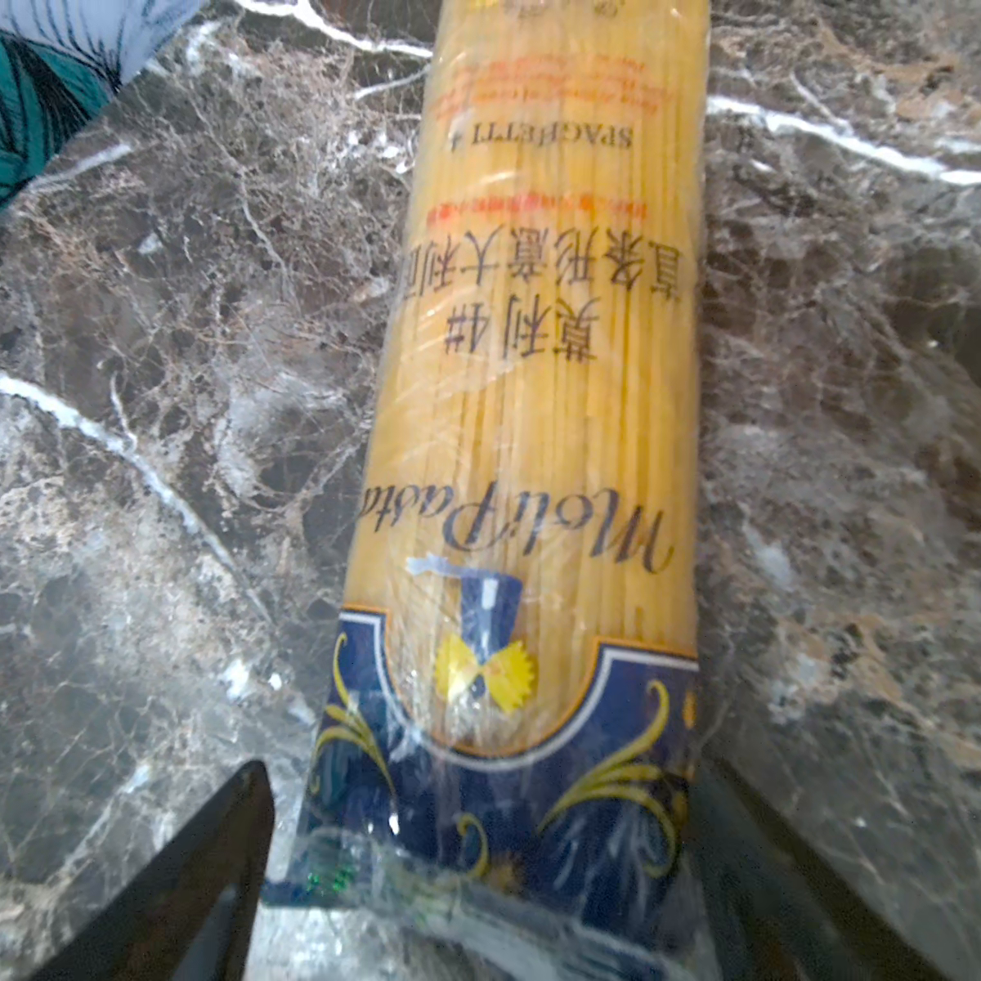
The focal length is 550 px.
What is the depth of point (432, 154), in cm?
13.8
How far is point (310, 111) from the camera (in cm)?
19.0
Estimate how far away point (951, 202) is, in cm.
14.3
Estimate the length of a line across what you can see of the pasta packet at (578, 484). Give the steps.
Physical size ≈ 6.6 cm
Opposite edges: (367, 461), (695, 498)
Size in pixels = √((695 - 367)² + (498 - 461)²) = 330 px
